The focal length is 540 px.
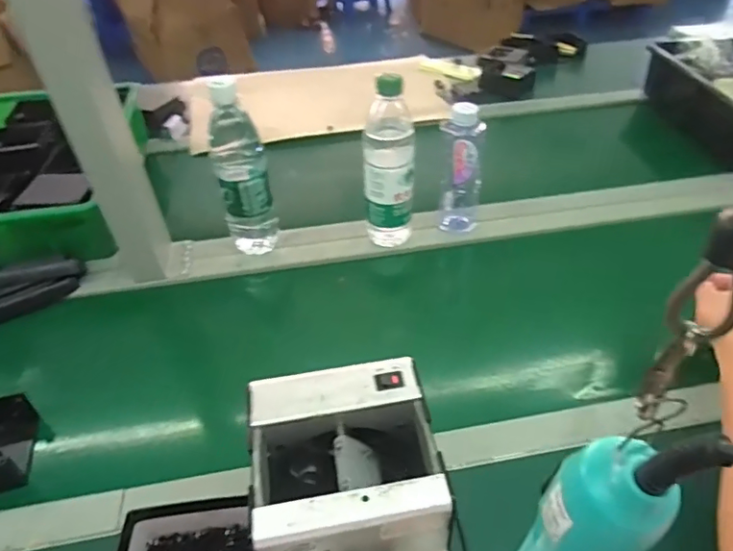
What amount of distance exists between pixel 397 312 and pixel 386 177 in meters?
0.296

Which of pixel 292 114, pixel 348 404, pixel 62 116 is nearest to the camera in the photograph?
pixel 348 404

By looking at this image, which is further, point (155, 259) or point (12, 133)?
point (12, 133)

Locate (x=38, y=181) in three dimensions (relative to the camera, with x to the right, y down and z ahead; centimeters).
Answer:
(-46.4, -13.2, 80.3)

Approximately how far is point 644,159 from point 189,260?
1033 millimetres

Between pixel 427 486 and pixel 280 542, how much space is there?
94mm

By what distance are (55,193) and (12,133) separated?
0.248m

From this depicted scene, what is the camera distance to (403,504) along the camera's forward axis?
12.86 inches

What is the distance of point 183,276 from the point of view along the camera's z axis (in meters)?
0.734

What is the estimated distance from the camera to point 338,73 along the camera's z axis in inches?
52.70

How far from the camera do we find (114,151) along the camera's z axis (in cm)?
62.4

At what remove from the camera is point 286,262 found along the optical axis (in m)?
0.759

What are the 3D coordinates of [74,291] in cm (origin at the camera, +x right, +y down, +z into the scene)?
(-38.2, 2.3, 72.9)

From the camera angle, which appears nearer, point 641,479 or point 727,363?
point 641,479

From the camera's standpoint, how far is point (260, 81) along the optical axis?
1333 mm

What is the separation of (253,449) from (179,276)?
422 millimetres

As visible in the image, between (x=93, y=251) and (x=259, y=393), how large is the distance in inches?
20.13

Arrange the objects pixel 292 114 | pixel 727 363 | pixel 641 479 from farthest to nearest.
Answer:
pixel 292 114, pixel 727 363, pixel 641 479

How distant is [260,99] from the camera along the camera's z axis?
4.431 ft

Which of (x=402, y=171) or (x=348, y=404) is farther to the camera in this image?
(x=402, y=171)

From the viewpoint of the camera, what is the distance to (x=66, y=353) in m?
0.827

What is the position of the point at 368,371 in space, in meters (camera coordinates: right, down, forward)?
(0.002, 0.072, 0.401)

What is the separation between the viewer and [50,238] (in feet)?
2.449
